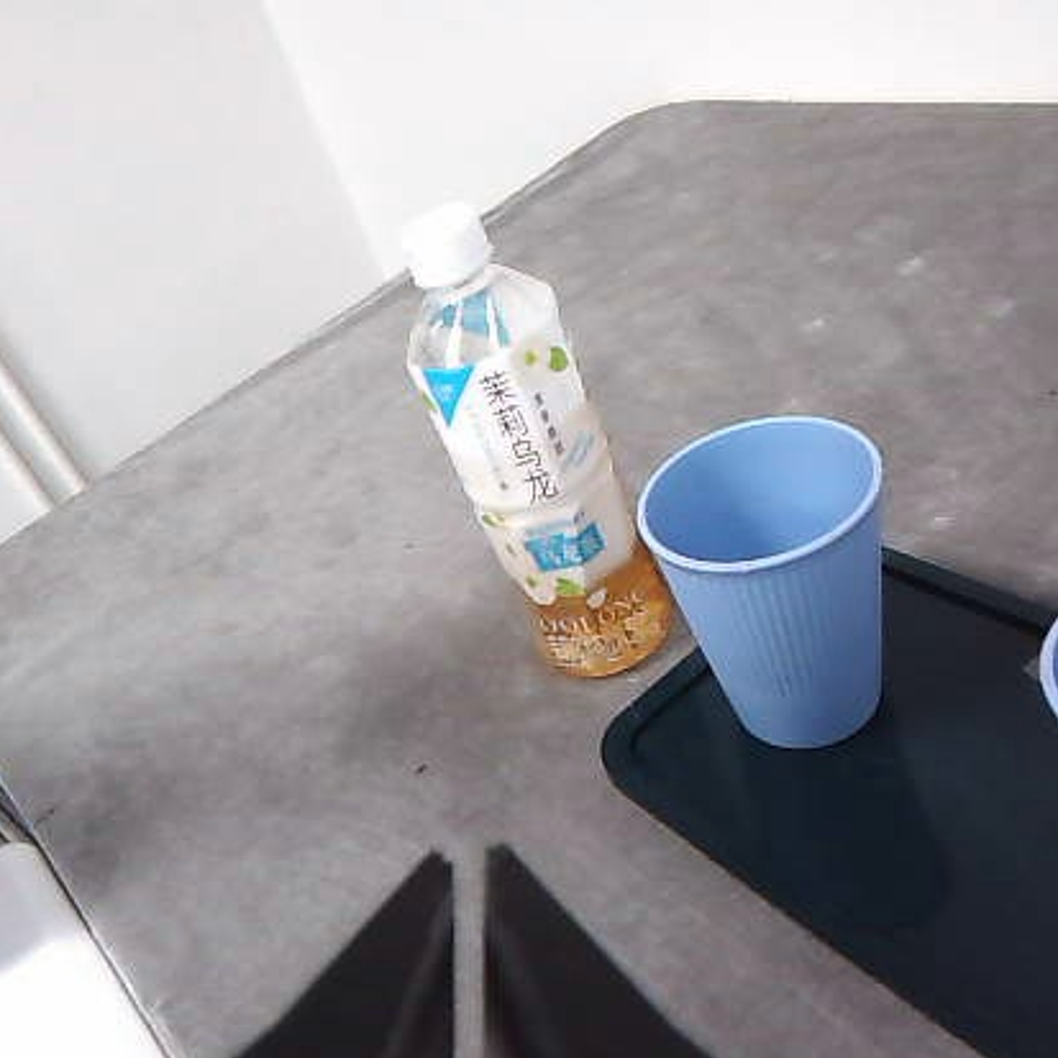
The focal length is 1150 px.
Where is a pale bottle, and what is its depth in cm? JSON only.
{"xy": [521, 488], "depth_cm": 43.7}
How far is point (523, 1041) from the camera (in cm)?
8.8
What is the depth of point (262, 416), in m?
0.847
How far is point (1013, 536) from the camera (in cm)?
48.8
